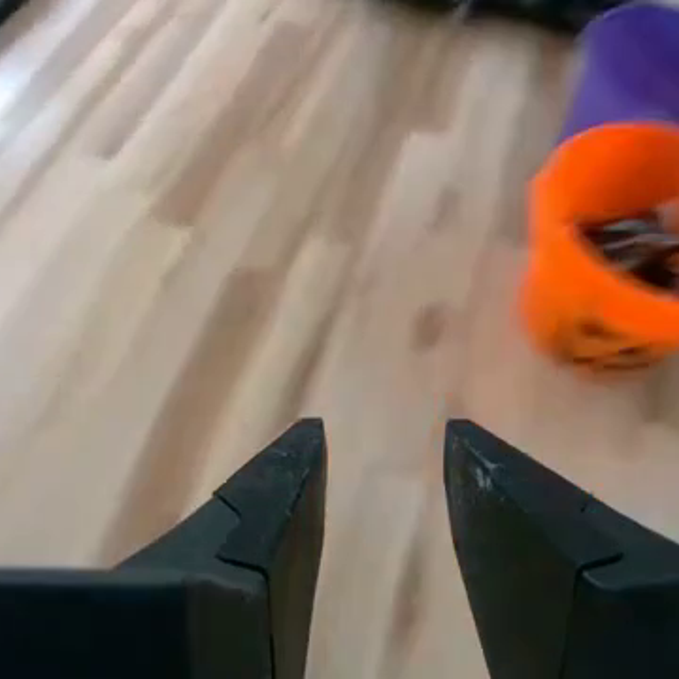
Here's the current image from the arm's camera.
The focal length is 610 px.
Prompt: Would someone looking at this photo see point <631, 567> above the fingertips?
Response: no

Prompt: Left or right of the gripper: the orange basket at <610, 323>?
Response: right

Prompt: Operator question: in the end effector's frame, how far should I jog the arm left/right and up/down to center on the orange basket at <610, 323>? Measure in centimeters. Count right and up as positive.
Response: 15.2, -5.6

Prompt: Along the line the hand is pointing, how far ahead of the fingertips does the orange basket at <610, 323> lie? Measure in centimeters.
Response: 24.7

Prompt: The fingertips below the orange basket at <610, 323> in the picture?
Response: yes

